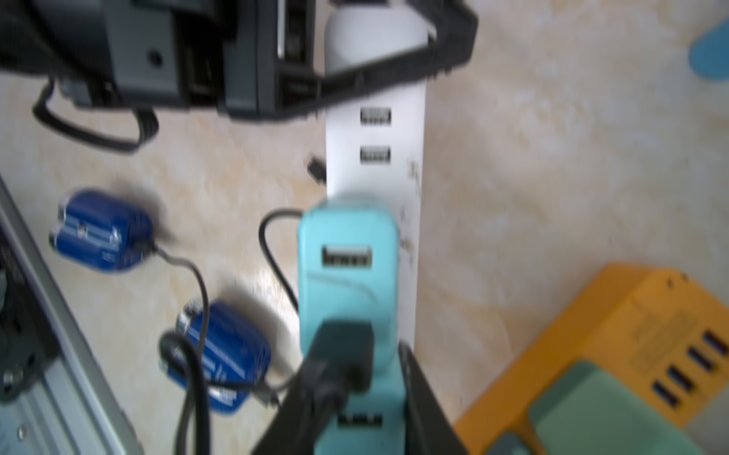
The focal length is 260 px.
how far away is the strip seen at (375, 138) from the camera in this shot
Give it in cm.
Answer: 10.3
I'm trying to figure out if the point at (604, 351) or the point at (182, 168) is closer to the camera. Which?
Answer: point at (604, 351)
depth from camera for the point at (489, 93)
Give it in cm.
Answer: 17.6
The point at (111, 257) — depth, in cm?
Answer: 19.7
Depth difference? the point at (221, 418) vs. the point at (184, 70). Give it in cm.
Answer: 13.1
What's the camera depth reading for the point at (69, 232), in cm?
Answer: 19.6
